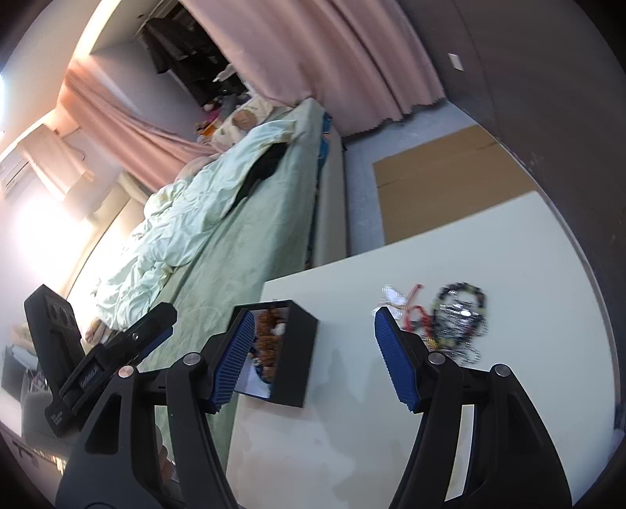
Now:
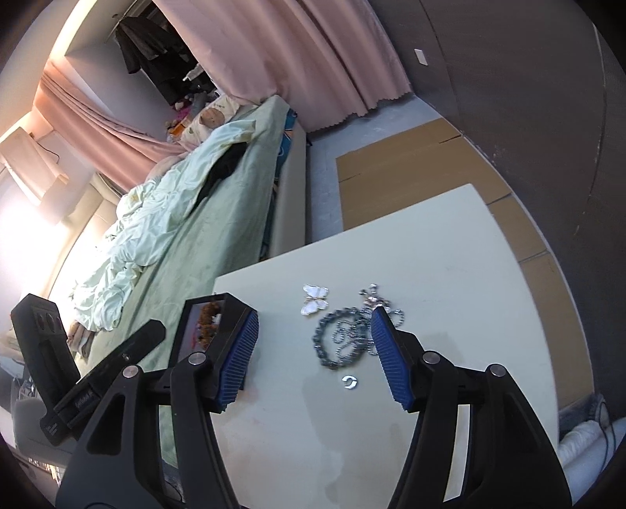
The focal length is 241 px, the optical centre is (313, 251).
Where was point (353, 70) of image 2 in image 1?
[387, 74]
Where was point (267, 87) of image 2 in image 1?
[301, 89]
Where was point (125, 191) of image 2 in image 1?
[154, 190]
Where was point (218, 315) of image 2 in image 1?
[280, 325]
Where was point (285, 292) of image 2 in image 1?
[353, 299]
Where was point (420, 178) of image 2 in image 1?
[459, 185]
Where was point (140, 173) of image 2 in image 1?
[169, 173]
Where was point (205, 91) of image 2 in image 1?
[235, 94]
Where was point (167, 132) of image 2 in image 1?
[197, 133]
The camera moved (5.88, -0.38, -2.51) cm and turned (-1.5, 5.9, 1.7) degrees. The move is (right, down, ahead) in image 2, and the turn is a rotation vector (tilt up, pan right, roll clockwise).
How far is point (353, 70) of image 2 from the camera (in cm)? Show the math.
In image 1: (387, 74)
Lens distortion: too large to triangulate
Estimated depth: about 116.0 cm
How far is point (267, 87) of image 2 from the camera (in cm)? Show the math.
In image 1: (301, 89)
Lens distortion: too large to triangulate
Estimated depth: about 127.3 cm
